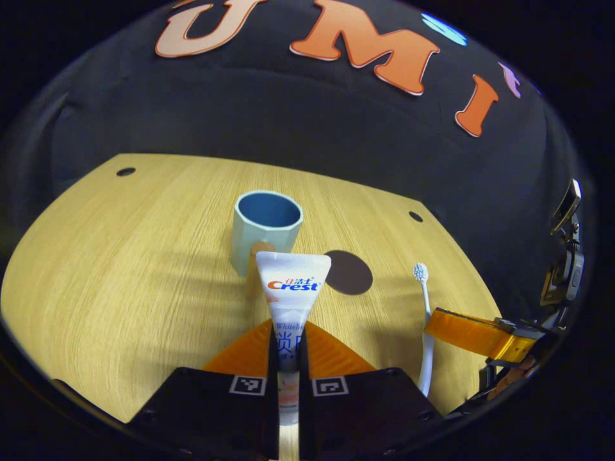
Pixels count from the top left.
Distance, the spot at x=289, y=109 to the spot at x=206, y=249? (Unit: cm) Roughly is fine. About 43 cm, straight-line.
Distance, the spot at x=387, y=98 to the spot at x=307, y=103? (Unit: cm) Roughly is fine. About 23 cm, straight-line.
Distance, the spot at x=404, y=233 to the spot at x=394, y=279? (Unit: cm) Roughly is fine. About 19 cm, straight-line.
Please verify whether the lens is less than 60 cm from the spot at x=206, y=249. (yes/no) yes
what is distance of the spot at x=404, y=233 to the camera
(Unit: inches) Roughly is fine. It's 19 in away.
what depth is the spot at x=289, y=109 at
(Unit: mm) Looks like 436 mm.
